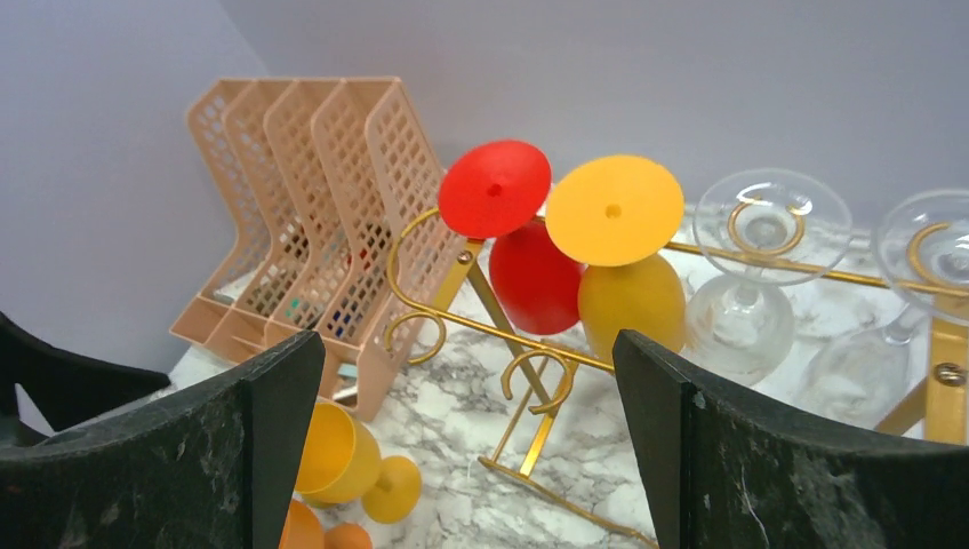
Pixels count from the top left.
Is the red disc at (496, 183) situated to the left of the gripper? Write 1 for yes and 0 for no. 0
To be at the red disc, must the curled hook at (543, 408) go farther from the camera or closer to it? closer
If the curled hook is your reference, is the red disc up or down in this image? up
